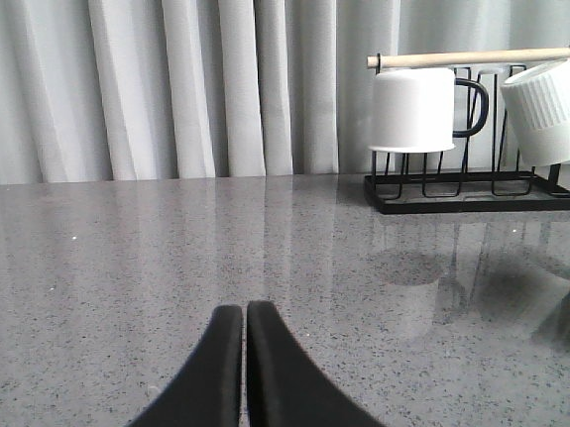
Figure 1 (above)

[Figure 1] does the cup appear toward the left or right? right
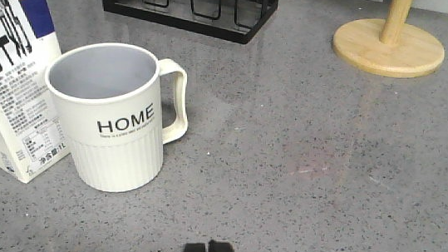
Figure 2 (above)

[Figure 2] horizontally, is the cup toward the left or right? left
